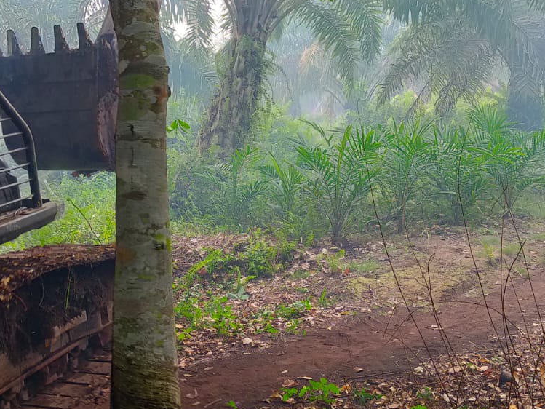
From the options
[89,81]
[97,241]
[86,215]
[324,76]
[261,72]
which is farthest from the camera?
[324,76]

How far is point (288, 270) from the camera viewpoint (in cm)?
978

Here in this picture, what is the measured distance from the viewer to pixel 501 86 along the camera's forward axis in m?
24.9

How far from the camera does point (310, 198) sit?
11.7m

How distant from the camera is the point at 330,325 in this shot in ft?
24.3

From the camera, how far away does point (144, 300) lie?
297cm

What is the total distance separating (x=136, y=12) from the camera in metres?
3.02

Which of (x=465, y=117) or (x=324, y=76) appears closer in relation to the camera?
(x=465, y=117)

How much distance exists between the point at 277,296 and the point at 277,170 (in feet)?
12.8

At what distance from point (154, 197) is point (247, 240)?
25.5 ft

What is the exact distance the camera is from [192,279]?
9.23 m

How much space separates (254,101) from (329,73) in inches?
666

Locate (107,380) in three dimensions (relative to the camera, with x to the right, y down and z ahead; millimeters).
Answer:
(-1375, 1462, 5730)

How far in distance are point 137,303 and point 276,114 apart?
13.6 metres

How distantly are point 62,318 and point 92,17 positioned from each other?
22.4m

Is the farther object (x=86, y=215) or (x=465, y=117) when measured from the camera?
(x=465, y=117)

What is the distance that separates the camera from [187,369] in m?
6.05

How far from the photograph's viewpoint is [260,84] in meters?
14.9

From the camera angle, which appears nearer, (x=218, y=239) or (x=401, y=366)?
(x=401, y=366)

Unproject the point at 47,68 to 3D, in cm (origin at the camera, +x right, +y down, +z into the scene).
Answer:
(-203, -122, 610)

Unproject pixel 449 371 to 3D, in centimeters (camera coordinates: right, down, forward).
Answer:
(140, 133, 573)

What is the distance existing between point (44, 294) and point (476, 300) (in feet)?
16.0

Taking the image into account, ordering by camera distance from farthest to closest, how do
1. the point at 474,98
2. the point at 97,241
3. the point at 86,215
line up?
the point at 474,98 > the point at 86,215 > the point at 97,241
